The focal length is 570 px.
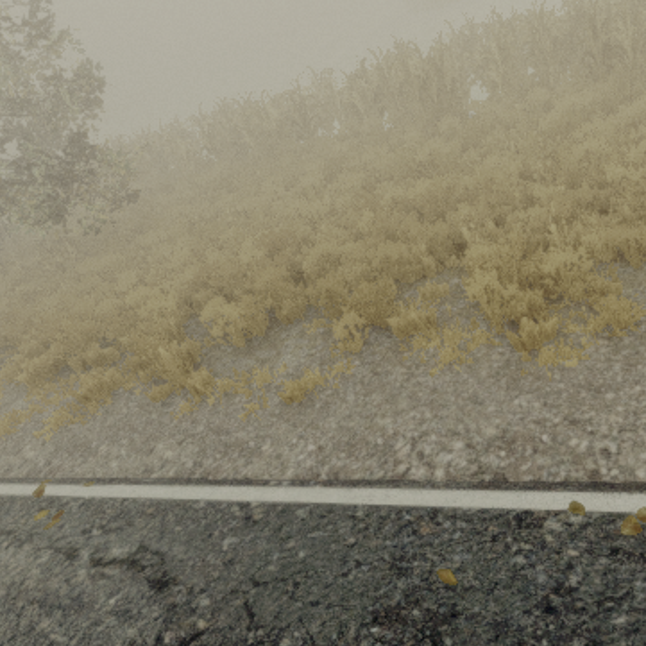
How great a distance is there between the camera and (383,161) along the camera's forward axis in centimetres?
1162

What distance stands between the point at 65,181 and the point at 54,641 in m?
12.1

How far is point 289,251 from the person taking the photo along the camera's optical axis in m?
9.89

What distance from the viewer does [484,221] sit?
8148 millimetres

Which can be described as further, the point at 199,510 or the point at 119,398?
the point at 119,398

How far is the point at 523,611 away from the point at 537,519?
2.17 feet

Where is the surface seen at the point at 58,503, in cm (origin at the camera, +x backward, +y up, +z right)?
(-644, -192, -281)

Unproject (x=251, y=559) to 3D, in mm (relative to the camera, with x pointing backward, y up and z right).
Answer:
(-4622, -1842, -542)

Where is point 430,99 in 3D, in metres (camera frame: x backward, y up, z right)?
(-13.12, 5.28, 2.56)

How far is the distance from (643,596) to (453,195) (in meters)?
7.17

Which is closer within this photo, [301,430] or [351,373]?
[301,430]

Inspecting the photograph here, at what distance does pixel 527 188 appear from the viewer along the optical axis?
8378mm

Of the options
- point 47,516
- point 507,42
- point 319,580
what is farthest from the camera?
point 507,42

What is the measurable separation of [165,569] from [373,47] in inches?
1328

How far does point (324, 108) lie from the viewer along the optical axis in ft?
56.9

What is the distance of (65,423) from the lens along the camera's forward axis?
8.18 meters

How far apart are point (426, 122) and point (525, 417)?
9.96m

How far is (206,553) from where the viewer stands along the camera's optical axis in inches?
192

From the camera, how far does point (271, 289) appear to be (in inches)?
330

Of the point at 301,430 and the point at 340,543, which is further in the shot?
the point at 301,430

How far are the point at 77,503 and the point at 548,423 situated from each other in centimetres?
483

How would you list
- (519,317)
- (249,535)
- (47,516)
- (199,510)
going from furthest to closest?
1. (47,516)
2. (519,317)
3. (199,510)
4. (249,535)
